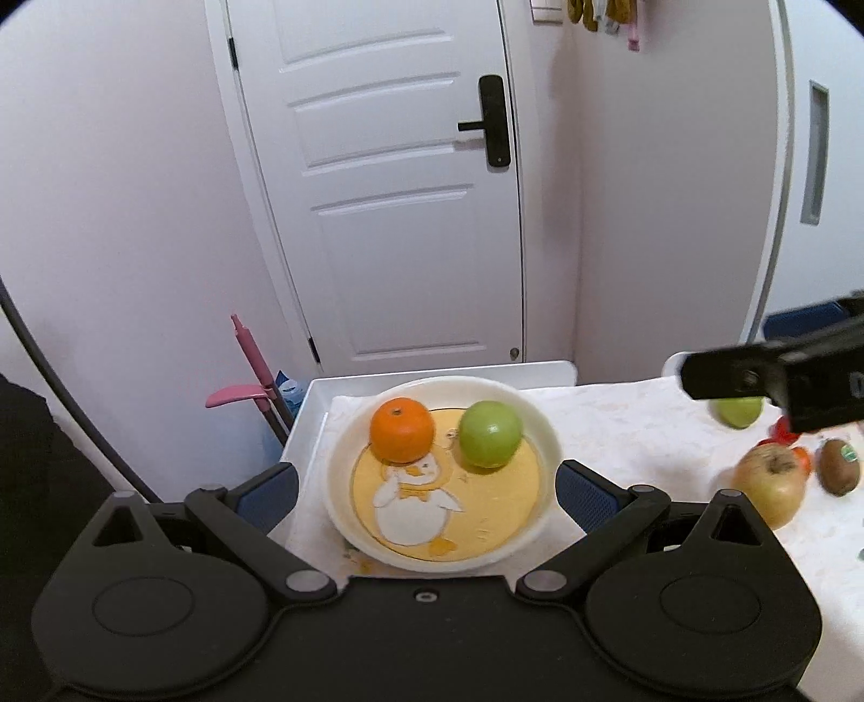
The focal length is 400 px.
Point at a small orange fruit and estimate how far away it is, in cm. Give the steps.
Position in the image: (403, 425)
Edges: (402, 397), (402, 463)
Size in the image = 463 − 397 = 66 px
Actual size ≈ 5.6 cm
Depth = focal length × actual size / size in the image = 400 × 5.6 / 66 = 33.9 cm
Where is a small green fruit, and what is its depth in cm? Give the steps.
Position in the image: (490, 427)
Edges: (480, 467), (498, 402)
Size in the image = √((498 − 480)² + (467 − 402)²) = 67 px
Actual size ≈ 5.5 cm
Depth = focal length × actual size / size in the image = 400 × 5.5 / 67 = 32.8 cm
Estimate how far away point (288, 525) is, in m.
0.301
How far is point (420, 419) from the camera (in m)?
0.337
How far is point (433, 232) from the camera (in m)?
1.166
